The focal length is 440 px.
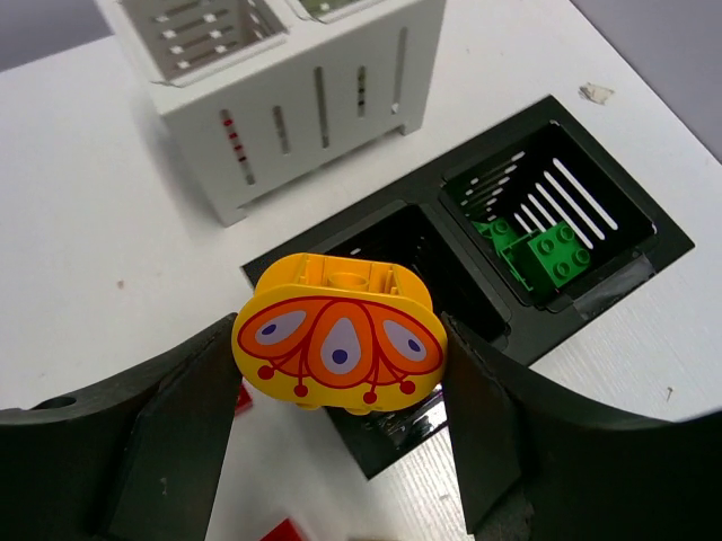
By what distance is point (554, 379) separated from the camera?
0.31 metres

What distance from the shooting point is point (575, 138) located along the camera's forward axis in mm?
227

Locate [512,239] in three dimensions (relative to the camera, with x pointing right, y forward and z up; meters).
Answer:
(0.106, 0.308, 0.026)

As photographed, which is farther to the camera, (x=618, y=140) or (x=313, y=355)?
(x=618, y=140)

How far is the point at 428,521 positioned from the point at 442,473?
1.19 inches

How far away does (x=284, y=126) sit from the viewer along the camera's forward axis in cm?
29.1

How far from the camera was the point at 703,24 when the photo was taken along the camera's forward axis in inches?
13.81

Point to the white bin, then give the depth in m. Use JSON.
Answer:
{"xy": [339, 90], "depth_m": 0.290}

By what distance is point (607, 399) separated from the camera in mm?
309

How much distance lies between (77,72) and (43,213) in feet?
0.48

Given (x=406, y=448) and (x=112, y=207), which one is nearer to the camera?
(x=406, y=448)

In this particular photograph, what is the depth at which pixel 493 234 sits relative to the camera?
309 millimetres

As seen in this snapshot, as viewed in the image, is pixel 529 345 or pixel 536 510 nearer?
pixel 536 510

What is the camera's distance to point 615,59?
0.42 metres

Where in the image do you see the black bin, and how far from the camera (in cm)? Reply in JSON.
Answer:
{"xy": [451, 236], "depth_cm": 20.7}

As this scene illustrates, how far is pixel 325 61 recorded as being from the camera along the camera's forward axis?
26.3 cm

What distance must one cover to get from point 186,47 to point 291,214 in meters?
0.14

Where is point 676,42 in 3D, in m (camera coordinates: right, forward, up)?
(0.270, 0.374, 0.201)

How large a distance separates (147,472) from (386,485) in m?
0.24
